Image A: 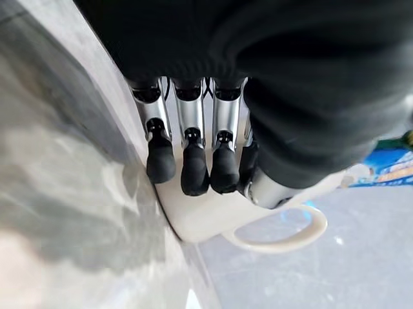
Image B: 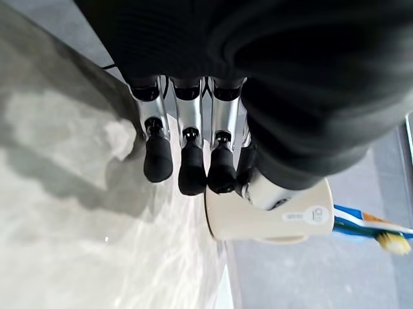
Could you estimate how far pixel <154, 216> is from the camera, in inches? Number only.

5.2

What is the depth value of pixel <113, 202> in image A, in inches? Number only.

3.5

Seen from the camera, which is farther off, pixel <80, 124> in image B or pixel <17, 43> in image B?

pixel <80, 124> in image B

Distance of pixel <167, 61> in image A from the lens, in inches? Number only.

2.6

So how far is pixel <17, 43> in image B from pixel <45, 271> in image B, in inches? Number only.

3.0

